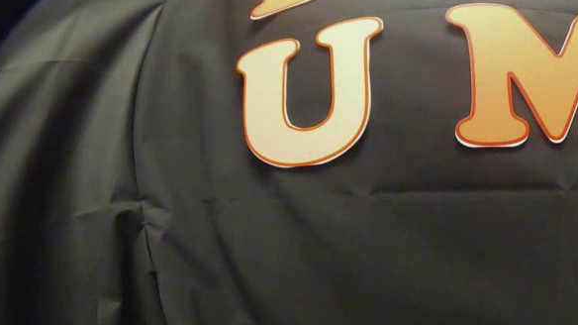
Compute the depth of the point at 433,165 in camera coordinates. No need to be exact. Roughly 48 centimeters
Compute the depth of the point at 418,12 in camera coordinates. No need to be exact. Roughly 53 centimeters
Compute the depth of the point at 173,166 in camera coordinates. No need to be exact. Roughly 75 centimeters
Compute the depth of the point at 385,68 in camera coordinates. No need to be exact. Roughly 54 centimeters
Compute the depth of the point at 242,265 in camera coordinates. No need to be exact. Roughly 66 centimeters
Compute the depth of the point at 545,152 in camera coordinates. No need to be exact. Roughly 39 centimeters
